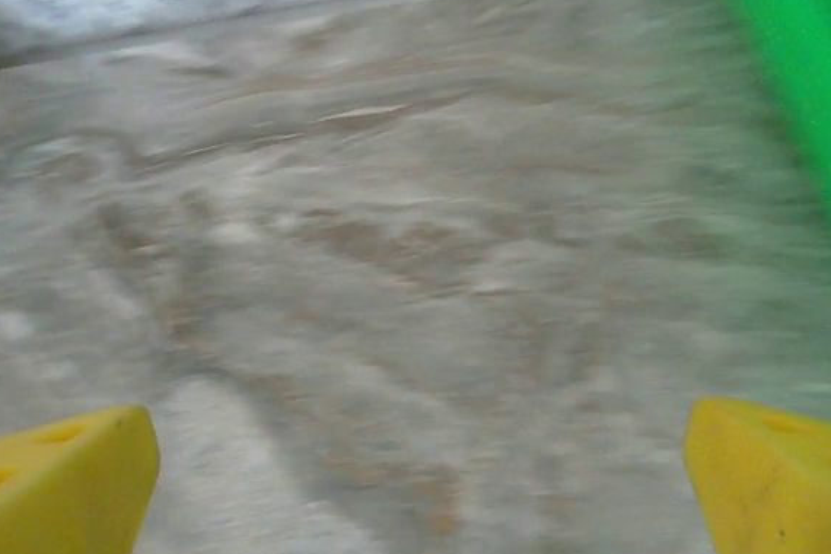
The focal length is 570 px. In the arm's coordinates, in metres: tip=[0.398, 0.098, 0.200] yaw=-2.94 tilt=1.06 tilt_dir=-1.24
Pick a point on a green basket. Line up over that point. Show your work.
Green basket: at (806, 56)
Going straight down, the gripper lands at: (522, 534)
Error right in the picture ≈ 0.139 m
Error up in the picture ≈ 0.150 m
Picture right, in the arm's axes = (cos(yaw), sin(yaw)) = (cos(-2.94), sin(-2.94)) = (-0.980, -0.200)
Picture up, in the arm's axes = (-sin(yaw), cos(yaw)) = (0.200, -0.980)
Move = error right × picture right + error up × picture up = 0.139 × (-0.980, -0.200) + 0.150 × (0.200, -0.980) = (-0.106, -0.175) m
Target = tip + move = (0.398, 0.098) + (-0.106, -0.175) = (0.292, -0.077) m
Distance to move = √((-0.106)² + (-0.175)²) = 0.205 m
Lined up before the move (within 0.02 m)? 0.205 ≥ 0.02, so no
